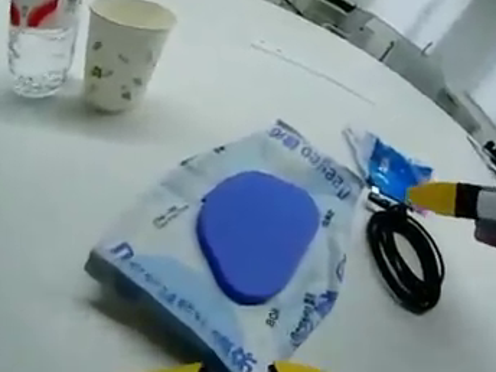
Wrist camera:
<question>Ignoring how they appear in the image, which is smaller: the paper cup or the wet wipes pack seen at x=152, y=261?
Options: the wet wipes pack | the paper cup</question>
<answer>the paper cup</answer>
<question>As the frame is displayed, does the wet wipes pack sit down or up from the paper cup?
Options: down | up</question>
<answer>down</answer>
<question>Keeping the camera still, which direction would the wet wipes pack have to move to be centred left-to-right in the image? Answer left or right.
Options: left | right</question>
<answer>right</answer>
